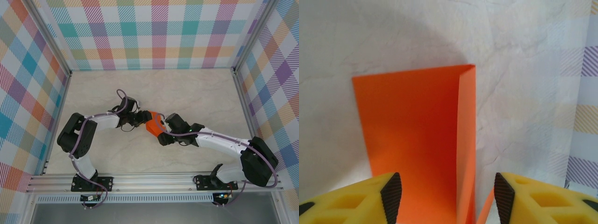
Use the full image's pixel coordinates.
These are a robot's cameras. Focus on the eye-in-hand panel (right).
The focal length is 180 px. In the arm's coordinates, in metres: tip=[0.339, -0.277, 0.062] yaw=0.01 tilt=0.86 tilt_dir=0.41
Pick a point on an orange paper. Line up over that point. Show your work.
Orange paper: pixel (415, 140)
Spot straight below the gripper: (407, 162)
Error right in the image ≈ 0.006 m
Error up in the image ≈ 0.013 m
Image right, in the arm's axes = (cos(yaw), sin(yaw)) = (cos(0.01), sin(0.01)) = (1.000, 0.010)
Image up, in the arm's axes = (-sin(yaw), cos(yaw)) = (-0.010, 1.000)
Move = error right × image right + error up × image up = 0.006 × (1.000, 0.010) + 0.013 × (-0.010, 1.000) = (0.006, 0.013) m
Goal = tip + move = (0.339, -0.277) + (0.006, 0.013) = (0.345, -0.264) m
Length of the move = √(0.006² + 0.013²) = 0.014 m
Lined up before the move (within 0.02 m)? 0.014 < 0.02, so yes
